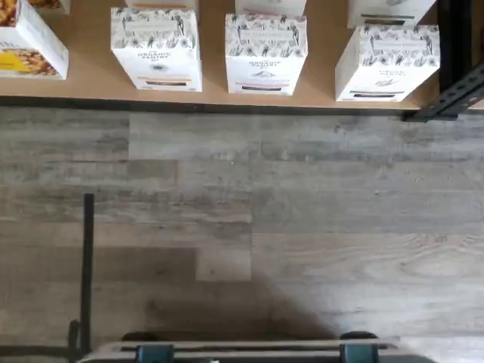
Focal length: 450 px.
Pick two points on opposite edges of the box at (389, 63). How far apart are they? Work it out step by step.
True size ≈ 17.3 cm
Opposite edges: (338, 63), (439, 63)
Apparent size = 439 − 338 = 101 px
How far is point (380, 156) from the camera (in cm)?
91.4
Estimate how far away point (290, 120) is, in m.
0.92
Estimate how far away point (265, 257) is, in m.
0.88
